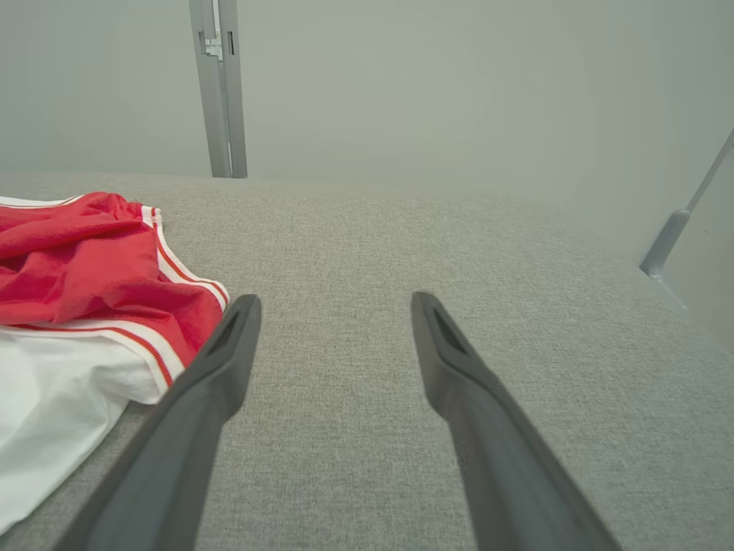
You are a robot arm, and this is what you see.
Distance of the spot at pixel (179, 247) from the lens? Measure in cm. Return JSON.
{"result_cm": 29.5}
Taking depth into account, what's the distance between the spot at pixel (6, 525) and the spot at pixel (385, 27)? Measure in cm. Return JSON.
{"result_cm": 75.9}
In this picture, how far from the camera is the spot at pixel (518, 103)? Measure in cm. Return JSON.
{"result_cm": 74.2}
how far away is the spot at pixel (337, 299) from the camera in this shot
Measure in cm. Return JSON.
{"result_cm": 27.3}
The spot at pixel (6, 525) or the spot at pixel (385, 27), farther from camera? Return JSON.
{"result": "spot at pixel (385, 27)"}
